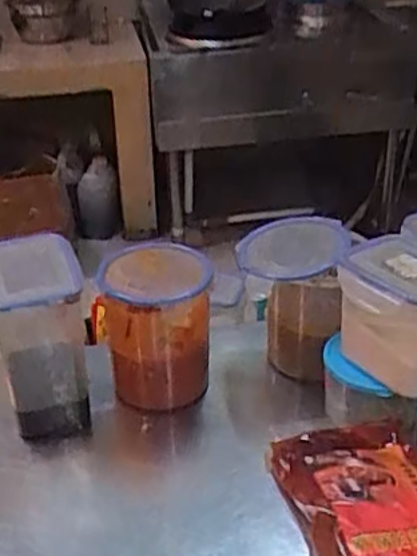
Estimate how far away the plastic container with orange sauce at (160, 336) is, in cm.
92.7
